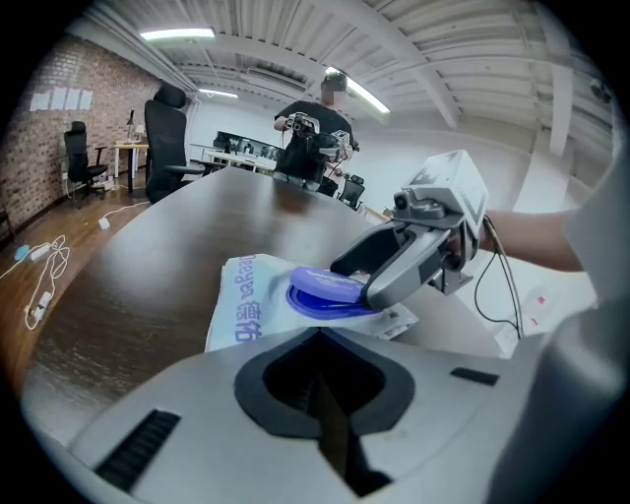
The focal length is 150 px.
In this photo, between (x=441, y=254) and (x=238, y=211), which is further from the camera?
(x=238, y=211)

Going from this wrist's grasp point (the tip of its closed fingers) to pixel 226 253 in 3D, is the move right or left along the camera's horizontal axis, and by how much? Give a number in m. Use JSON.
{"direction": "left", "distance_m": 0.123}

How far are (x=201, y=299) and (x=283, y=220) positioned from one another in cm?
24.8

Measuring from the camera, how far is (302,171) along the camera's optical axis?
87.6 cm

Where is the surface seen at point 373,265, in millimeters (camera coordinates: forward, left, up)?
(192, -76, -17)

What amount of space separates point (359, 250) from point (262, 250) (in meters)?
0.136

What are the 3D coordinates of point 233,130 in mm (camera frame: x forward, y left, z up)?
(3851, 2857, 4206)

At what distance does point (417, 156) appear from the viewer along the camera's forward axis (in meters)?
2.175

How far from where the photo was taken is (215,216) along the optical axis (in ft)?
0.762

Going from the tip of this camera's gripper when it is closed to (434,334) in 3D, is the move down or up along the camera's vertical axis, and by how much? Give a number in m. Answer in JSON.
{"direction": "down", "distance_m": 0.081}

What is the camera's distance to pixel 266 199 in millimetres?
419

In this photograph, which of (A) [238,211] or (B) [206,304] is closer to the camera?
(B) [206,304]

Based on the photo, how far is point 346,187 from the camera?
3.428 meters

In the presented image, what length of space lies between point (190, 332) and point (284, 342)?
7.8 cm

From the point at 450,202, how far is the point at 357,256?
11.9 centimetres

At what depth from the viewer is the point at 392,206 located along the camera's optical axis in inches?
108.05

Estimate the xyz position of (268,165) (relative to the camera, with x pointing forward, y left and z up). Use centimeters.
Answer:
(183.0, 67.4, 120.1)

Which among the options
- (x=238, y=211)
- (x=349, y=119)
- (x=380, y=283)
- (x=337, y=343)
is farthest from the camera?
(x=349, y=119)

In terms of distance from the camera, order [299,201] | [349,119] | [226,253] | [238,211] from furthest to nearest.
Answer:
1. [349,119]
2. [299,201]
3. [238,211]
4. [226,253]

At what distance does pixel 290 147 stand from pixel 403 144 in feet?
9.705

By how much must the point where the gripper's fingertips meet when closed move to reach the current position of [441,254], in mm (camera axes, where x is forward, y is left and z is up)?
(1, -103, 52)

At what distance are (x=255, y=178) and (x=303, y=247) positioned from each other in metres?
0.578

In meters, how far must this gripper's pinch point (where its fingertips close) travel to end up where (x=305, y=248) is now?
0.167

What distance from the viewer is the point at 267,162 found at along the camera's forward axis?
191.9 centimetres

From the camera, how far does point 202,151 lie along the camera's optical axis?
3.387 metres

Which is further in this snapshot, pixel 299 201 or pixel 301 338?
pixel 299 201

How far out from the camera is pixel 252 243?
0.213m
